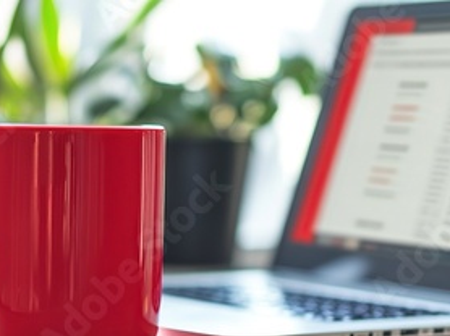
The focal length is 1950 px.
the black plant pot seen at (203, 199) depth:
140.8 cm
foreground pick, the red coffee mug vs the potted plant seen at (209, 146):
the red coffee mug
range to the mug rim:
90.8 cm
